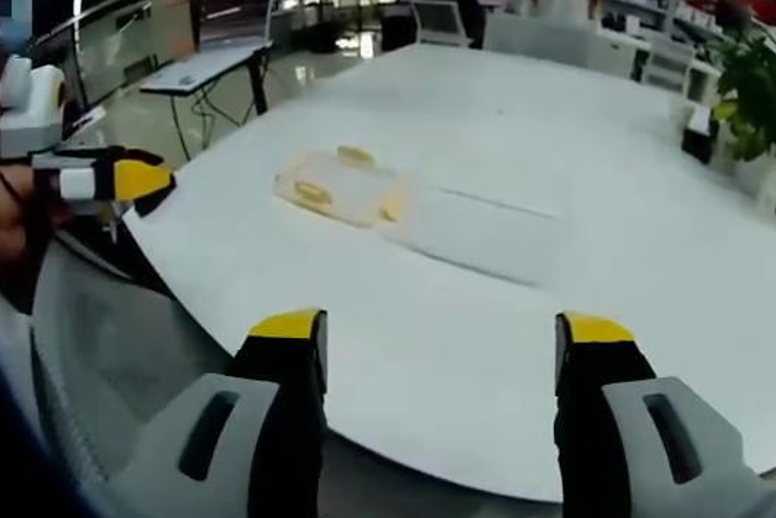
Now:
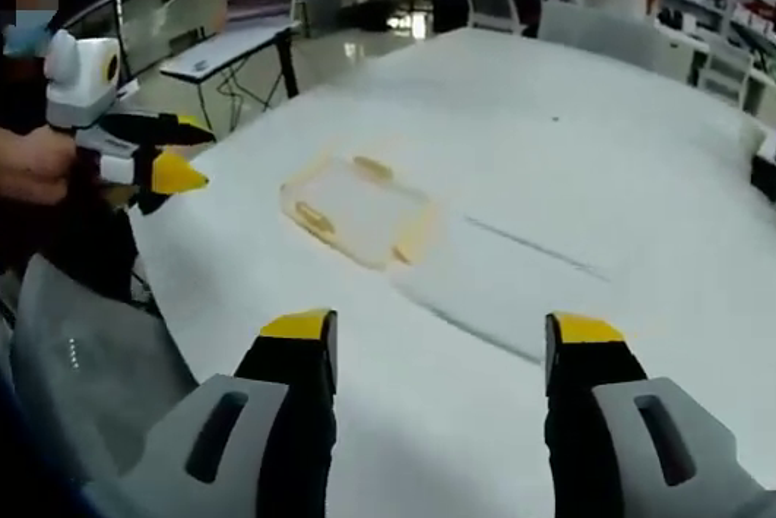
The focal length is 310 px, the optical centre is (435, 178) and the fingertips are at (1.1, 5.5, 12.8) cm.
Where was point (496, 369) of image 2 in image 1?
[478, 289]
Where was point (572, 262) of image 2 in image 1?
[532, 213]
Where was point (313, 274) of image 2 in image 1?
[308, 240]
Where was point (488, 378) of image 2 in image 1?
[473, 296]
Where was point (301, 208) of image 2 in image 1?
[300, 187]
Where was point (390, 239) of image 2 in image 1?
[377, 205]
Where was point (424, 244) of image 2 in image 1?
[406, 207]
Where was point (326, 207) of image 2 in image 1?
[323, 184]
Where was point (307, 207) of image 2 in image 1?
[306, 184]
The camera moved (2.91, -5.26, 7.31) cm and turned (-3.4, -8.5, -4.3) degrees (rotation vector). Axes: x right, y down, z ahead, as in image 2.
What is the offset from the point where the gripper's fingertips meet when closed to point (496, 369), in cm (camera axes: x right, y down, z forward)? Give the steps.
Match in image 1: (478, 289)
Lens distortion: too large to triangulate
Depth ~ 19.8 cm
Right of the camera ~ 4.5 cm
Down from the camera ~ 14.4 cm
From the fingertips = (right, down, depth) - fingertips = (4.5, 14.4, 19.8) - (1.1, 5.5, 12.8) = (3.4, 8.9, 7.0) cm
Would the fingertips close on that exact spot? no
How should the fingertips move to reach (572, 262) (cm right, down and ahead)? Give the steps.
Match in image 1: (532, 213)
Lens distortion: too large to triangulate
Depth ~ 27.3 cm
Right of the camera ~ 13.3 cm
Down from the camera ~ 8.2 cm
From the fingertips = (right, down, depth) - fingertips = (13.3, 8.2, 27.3) - (1.1, 5.5, 12.8) = (12.2, 2.7, 14.5) cm
Would the fingertips close on that exact spot? no
